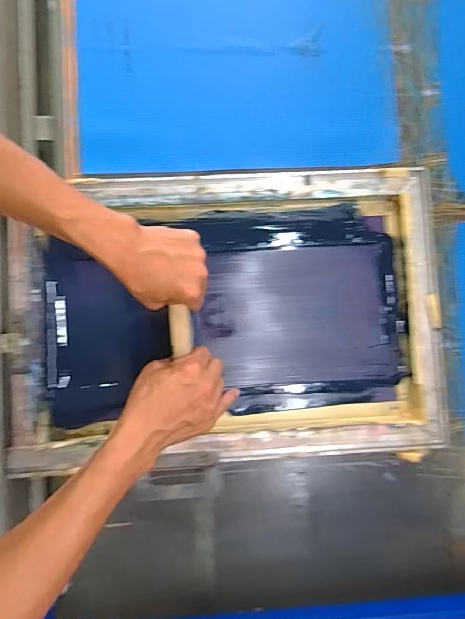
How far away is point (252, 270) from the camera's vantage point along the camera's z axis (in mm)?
557

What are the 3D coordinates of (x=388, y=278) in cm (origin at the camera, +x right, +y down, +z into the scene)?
(22.5, -4.6, 56.1)

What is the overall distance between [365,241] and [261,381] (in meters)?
0.25

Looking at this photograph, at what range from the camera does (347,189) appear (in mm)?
535

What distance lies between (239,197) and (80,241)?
24.3cm

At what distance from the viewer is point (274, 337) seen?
559mm

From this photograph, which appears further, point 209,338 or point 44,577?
point 209,338

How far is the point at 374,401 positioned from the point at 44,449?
45.2 centimetres

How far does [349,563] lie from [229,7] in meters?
0.82

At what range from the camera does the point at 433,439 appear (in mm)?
538

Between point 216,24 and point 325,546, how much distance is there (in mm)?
766

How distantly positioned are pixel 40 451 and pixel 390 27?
0.78 metres

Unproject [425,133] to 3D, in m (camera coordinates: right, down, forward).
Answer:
(0.287, -0.263, 0.565)

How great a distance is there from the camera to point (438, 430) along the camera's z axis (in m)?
0.54

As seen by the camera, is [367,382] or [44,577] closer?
[44,577]

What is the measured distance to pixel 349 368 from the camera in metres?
0.56

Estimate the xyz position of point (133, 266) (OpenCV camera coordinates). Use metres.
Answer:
(-0.100, -0.045, 0.392)

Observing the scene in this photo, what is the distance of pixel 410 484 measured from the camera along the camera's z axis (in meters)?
0.56

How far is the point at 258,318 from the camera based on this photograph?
55.9 centimetres

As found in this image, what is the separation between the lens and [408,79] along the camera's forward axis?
56.4 centimetres

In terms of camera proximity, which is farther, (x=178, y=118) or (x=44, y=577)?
(x=178, y=118)
